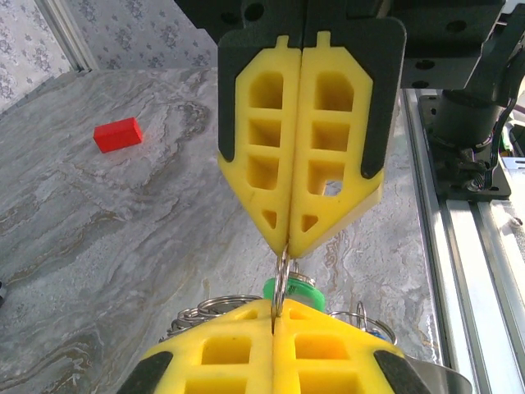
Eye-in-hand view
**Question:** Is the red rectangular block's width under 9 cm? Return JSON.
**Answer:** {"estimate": true}

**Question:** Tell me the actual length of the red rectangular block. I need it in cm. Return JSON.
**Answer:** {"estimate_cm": 6.4}

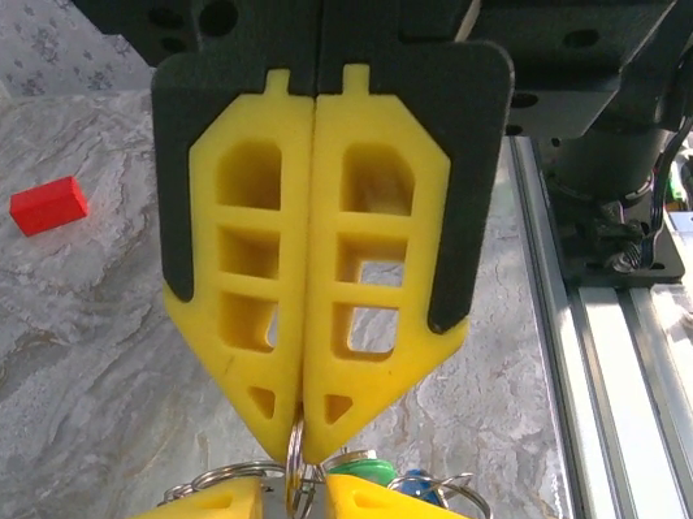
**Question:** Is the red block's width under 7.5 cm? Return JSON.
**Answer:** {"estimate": true}

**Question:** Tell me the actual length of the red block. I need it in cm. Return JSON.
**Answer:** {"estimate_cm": 6.4}

